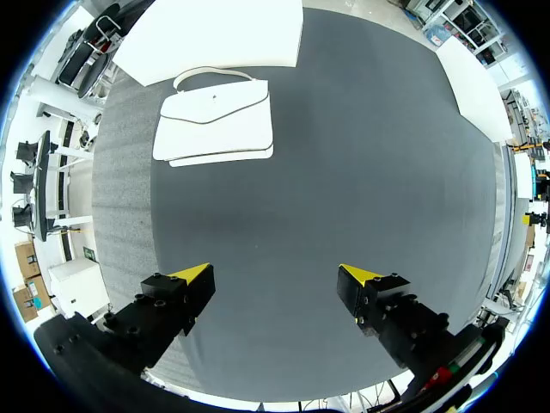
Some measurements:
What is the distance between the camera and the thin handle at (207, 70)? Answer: Close to 29.0 centimetres.
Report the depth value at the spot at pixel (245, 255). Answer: I'd say 32.1 centimetres.
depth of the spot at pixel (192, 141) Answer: Estimated at 24.6 centimetres.
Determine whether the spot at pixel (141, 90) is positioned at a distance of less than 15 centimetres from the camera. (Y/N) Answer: N
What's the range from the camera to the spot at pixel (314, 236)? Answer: It's 31.8 centimetres away.
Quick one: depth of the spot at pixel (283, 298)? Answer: It's 32.4 centimetres away.
